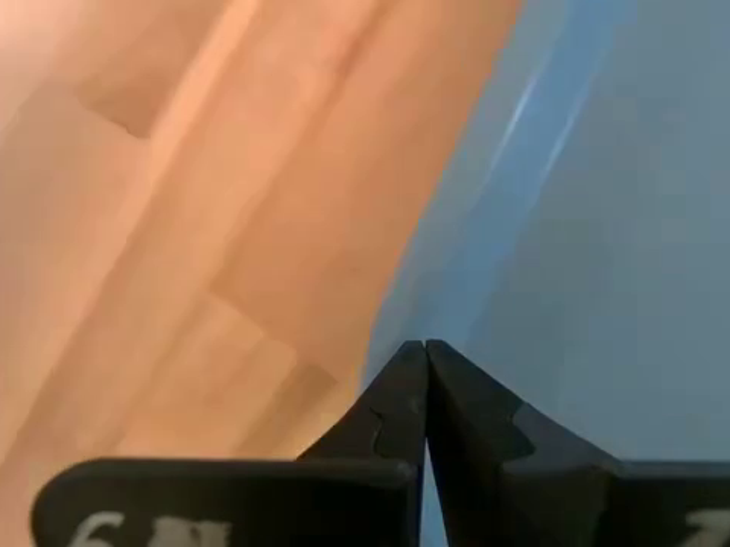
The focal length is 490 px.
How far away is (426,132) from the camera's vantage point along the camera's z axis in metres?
0.144

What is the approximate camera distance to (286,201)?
0.498 feet

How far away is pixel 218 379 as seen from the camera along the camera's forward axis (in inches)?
5.96

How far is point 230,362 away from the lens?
151 mm

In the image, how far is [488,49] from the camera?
0.468 feet

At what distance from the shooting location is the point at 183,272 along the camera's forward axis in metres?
0.157

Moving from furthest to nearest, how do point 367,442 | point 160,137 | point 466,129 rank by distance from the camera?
1. point 160,137
2. point 466,129
3. point 367,442

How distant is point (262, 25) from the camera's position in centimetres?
15.9

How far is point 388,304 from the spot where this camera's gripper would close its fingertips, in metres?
0.035

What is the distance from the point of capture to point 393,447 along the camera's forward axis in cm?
6.1

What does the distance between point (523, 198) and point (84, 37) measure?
0.160 metres

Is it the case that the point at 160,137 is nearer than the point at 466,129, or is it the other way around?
the point at 466,129

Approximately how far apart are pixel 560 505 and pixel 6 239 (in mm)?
195

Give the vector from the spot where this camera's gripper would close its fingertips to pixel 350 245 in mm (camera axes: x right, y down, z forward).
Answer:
(-16, -29, 37)

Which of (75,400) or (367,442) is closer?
(367,442)

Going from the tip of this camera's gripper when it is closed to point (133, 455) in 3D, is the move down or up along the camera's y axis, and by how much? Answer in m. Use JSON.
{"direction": "down", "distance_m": 0.037}

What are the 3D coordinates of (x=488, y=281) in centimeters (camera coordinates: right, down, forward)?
(3.5, 0.2, 13.7)

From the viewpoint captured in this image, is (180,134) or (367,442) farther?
(180,134)

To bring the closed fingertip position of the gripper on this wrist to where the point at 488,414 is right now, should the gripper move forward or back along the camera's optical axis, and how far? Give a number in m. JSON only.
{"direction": "back", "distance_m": 0.038}

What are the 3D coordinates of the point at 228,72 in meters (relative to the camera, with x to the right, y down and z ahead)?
(-0.044, -0.065, 0.160)

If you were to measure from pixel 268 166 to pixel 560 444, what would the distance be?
0.396 ft

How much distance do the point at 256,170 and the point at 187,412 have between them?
78 mm

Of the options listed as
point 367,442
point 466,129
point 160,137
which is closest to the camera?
point 367,442

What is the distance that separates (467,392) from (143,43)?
161mm

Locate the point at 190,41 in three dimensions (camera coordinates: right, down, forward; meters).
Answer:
(-0.058, -0.077, 0.164)

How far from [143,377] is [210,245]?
0.155 ft

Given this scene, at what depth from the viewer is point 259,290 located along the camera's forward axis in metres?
0.151
